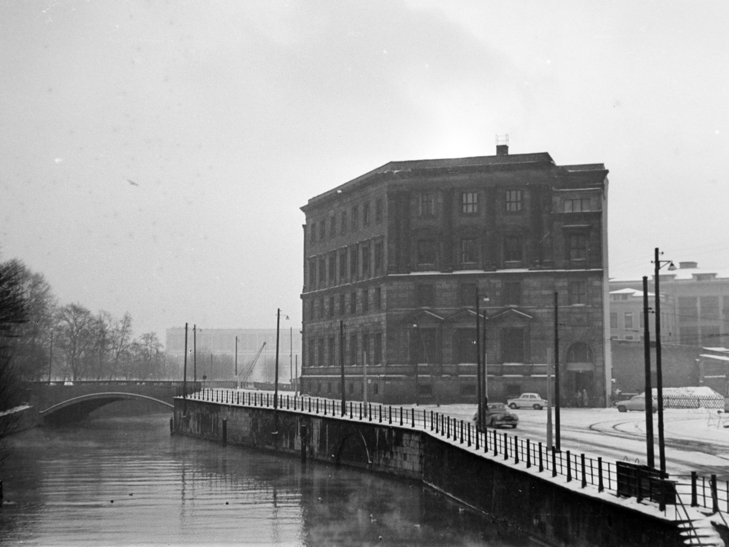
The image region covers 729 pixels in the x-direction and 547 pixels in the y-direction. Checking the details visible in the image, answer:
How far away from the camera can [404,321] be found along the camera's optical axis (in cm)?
7874

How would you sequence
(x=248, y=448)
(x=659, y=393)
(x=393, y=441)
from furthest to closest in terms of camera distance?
(x=248, y=448) → (x=393, y=441) → (x=659, y=393)

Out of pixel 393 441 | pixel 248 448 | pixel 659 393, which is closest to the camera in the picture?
pixel 659 393

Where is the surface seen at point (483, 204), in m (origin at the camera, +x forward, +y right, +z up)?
(78.36, 10.33, 5.98)

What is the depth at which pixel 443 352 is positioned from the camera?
77.5 metres

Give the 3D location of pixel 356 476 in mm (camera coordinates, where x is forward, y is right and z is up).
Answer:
(49849, -446, -11247)

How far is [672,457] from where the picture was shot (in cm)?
3599

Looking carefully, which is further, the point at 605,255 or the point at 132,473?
the point at 605,255

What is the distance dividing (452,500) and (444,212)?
143 ft

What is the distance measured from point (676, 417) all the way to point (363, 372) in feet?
81.4

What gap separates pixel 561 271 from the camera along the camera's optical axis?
251ft

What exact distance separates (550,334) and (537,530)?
49206 millimetres

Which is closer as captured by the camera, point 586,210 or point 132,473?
point 132,473

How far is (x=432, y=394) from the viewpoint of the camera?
253ft

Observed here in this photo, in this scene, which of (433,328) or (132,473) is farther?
(433,328)

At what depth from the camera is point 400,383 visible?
77733mm

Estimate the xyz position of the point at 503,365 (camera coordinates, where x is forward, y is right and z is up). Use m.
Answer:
(75.89, 11.71, -7.77)

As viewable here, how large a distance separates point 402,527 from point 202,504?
42.1ft

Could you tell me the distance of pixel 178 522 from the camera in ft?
125

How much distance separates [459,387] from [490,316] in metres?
6.61

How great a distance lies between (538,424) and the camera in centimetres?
5344

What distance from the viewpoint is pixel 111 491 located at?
4723 centimetres

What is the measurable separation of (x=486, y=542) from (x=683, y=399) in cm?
5522
